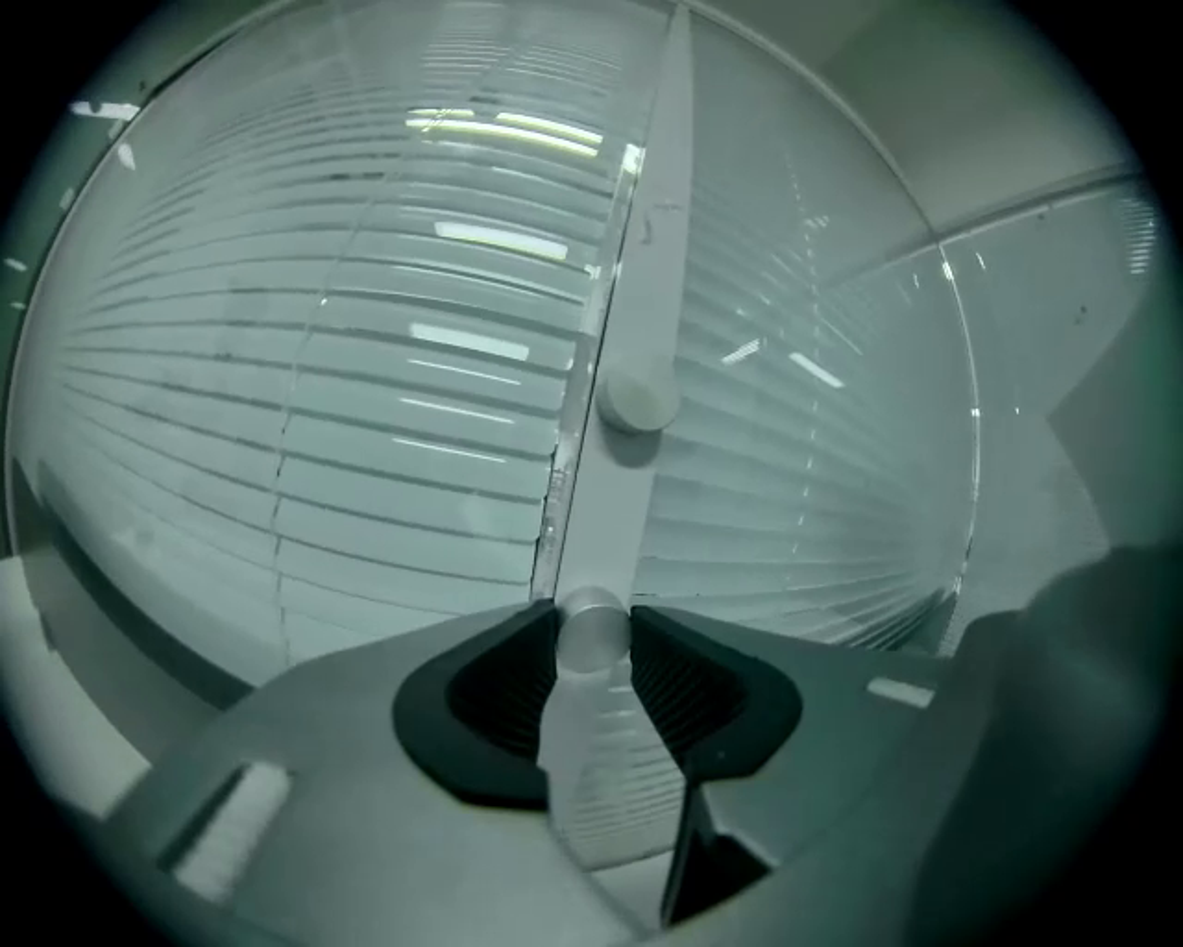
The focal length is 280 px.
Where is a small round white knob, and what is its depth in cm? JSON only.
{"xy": [638, 400], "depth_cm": 10.0}
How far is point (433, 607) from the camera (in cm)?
11.7
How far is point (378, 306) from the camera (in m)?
0.104
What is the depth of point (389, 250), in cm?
10.3
